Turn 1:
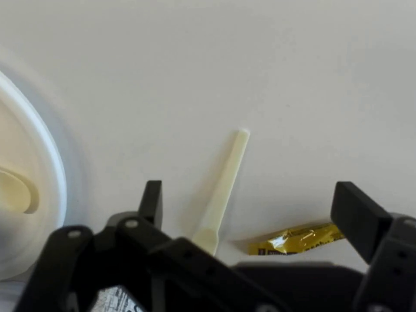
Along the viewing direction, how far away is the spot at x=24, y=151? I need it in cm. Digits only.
25.3

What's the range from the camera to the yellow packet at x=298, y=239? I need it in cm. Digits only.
28.1

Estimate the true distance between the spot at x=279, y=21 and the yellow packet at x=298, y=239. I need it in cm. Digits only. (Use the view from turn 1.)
17.7

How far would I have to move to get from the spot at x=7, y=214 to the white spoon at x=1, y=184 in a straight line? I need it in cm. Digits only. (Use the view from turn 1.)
3.5

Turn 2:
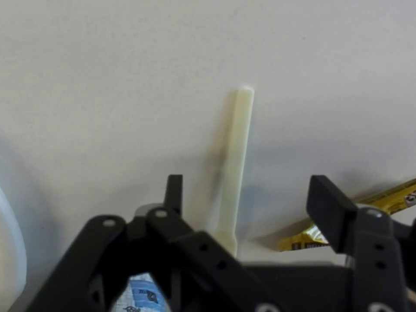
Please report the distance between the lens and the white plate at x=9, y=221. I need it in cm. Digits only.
17.9

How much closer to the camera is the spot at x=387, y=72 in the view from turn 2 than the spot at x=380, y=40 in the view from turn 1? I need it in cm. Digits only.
5.0

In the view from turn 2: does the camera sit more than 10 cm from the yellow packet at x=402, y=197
yes

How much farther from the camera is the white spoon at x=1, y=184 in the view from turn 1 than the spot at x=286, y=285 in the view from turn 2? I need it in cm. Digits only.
17.0

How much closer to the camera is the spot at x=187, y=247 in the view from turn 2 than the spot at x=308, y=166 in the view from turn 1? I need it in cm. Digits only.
17.2

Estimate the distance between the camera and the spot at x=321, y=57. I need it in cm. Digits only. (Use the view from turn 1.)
23.3

